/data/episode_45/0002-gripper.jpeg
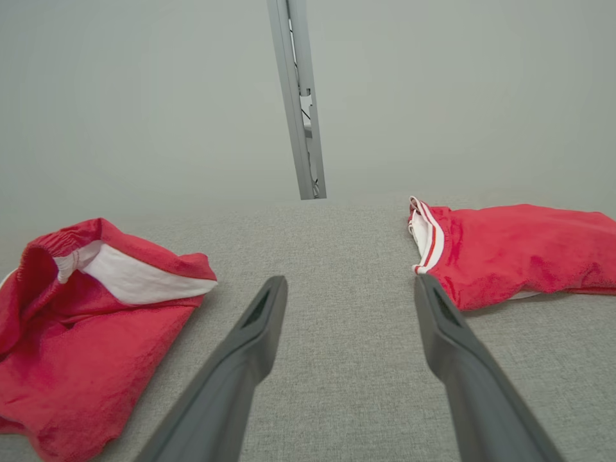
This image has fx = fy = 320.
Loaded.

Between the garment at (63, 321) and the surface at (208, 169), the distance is 61 centimeters.
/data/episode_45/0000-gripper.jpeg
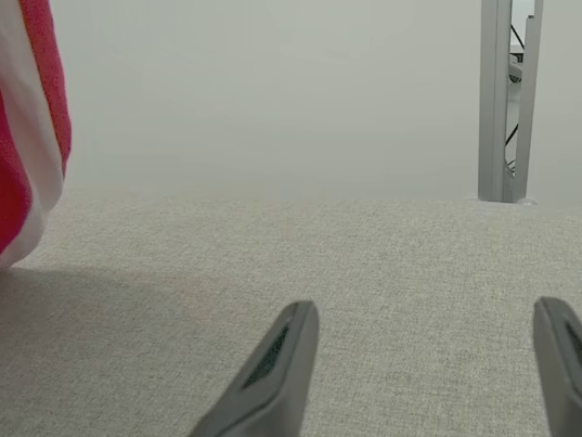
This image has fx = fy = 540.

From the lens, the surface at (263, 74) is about 77 centimeters away.
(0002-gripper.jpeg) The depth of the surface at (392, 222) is 39 centimeters.
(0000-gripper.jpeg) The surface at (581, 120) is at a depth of 63 centimeters.
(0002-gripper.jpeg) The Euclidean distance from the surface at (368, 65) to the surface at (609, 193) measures 71 centimeters.
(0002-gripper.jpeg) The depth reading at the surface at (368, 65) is 69 centimeters.
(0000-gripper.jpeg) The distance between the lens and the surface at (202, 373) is 27 centimeters.
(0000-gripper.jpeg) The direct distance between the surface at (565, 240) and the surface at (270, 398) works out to 32 centimeters.
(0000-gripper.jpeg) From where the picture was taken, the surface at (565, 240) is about 34 centimeters away.
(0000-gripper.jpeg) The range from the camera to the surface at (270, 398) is 8 centimeters.
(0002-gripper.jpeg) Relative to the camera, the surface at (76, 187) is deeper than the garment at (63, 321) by 63 centimeters.
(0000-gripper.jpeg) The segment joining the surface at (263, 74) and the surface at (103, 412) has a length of 59 centimeters.
